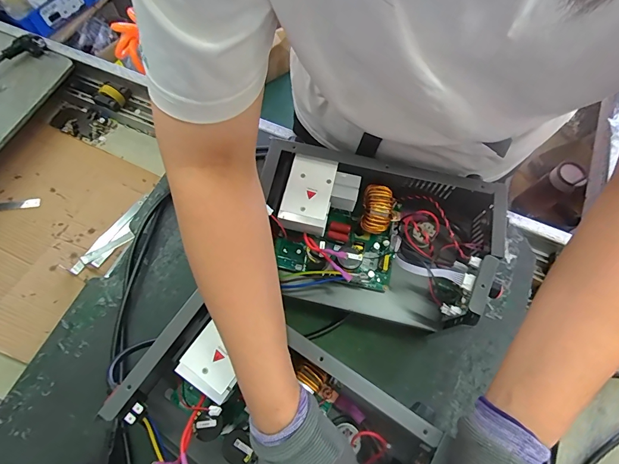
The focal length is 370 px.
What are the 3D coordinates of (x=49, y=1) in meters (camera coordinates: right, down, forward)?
(-0.844, -0.748, 1.195)

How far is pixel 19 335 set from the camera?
0.555 metres

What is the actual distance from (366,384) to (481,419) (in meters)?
0.098

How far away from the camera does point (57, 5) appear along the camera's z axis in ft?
3.960

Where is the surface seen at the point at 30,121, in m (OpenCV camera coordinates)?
(-0.524, -0.207, 0.692)

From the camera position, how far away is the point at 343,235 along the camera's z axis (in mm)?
461

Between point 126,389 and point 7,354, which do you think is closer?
point 126,389

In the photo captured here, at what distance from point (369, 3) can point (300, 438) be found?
0.307 metres

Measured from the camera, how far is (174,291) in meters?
0.529

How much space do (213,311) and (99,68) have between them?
0.657 meters

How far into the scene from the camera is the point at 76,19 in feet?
4.156

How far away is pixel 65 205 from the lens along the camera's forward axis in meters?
0.671

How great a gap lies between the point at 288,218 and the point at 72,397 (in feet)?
1.219

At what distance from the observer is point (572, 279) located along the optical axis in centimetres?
28.7

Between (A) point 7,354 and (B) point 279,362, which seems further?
(A) point 7,354

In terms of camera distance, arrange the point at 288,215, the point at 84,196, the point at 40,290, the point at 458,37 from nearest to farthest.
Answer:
the point at 458,37, the point at 288,215, the point at 40,290, the point at 84,196

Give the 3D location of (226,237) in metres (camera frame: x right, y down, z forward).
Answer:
(-0.066, 0.004, 0.293)

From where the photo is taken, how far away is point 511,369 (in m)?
0.300

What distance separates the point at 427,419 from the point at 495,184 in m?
0.259

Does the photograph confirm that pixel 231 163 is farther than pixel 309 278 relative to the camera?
No

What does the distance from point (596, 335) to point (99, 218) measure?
714 mm

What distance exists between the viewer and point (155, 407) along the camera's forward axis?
0.412 metres

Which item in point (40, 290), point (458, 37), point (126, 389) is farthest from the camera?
point (40, 290)
